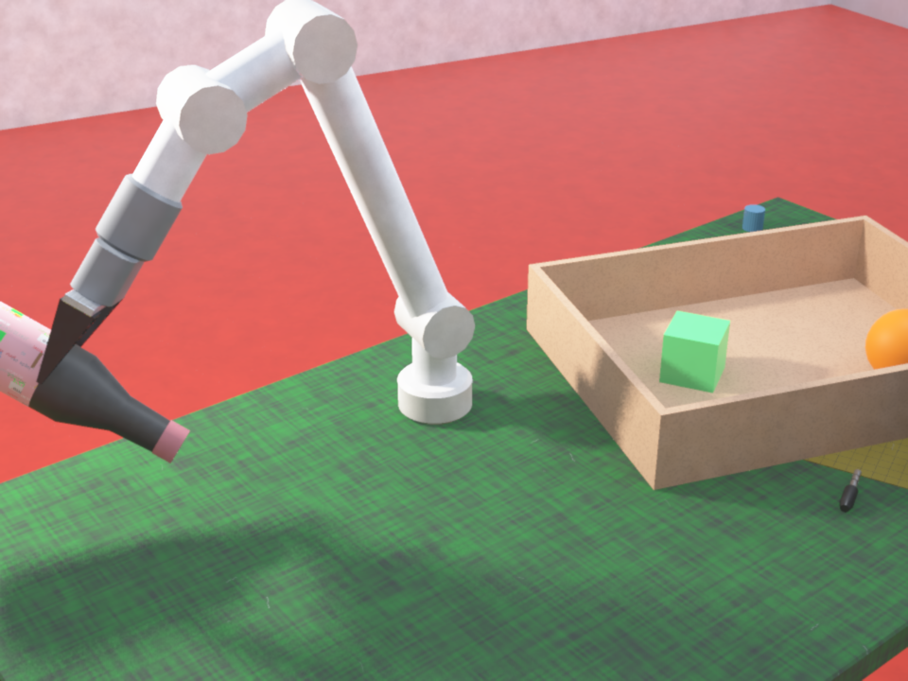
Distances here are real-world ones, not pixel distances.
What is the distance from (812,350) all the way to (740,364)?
84mm

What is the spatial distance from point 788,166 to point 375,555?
272.1cm

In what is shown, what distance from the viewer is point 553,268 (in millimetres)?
1270

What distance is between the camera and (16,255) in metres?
2.939

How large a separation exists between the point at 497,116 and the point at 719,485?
9.380ft

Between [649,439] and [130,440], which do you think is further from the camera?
[649,439]

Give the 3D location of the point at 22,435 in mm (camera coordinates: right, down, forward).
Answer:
(-788, 173, 2268)

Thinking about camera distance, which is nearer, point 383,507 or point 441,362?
point 383,507

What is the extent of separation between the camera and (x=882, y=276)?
4.433ft

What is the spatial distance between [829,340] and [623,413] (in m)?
0.306

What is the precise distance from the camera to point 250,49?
93.7cm

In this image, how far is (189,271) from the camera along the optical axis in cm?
286.2

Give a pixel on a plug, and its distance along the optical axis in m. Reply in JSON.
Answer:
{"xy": [850, 493], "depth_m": 1.034}

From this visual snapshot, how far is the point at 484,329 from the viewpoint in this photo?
4.286 ft

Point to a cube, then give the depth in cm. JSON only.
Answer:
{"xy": [694, 351], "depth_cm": 117.4}

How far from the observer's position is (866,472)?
3.537 feet

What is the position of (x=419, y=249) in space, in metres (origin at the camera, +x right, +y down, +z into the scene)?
(-0.030, -0.078, 1.064)

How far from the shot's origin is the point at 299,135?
3659mm

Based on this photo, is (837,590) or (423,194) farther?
(423,194)
